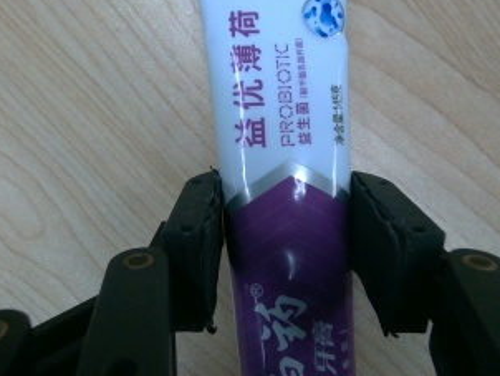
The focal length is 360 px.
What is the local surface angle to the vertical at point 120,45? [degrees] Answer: 90°
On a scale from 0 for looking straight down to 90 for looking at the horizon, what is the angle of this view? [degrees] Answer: 4°
